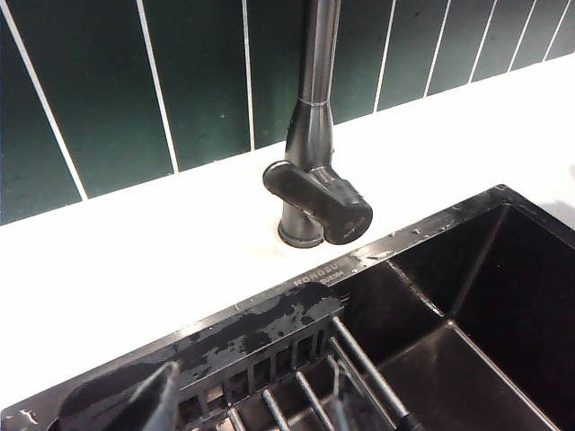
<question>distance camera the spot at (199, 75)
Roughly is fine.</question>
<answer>33 centimetres</answer>
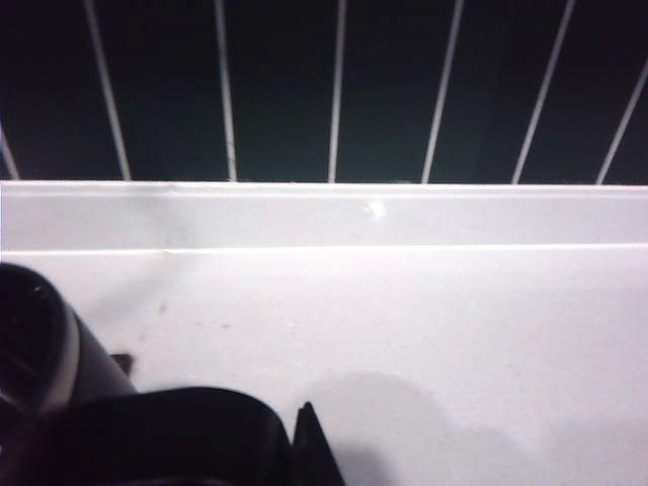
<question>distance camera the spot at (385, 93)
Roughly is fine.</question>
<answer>33 centimetres</answer>
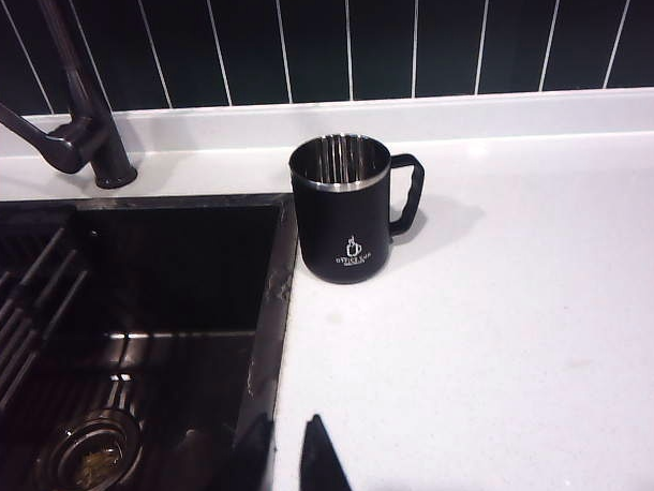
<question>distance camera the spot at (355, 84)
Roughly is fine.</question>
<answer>60 centimetres</answer>
